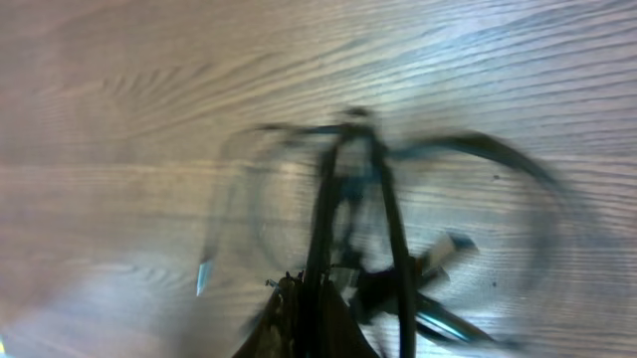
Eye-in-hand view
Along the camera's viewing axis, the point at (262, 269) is 41.7 centimetres out.
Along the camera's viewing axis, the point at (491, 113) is 29.0 centimetres out.
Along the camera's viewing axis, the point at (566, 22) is 25.8 centimetres out.
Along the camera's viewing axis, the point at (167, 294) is 49.0 centimetres out.
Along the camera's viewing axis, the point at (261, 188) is 39.2 centimetres out.
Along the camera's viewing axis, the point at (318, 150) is 35.6 centimetres out.
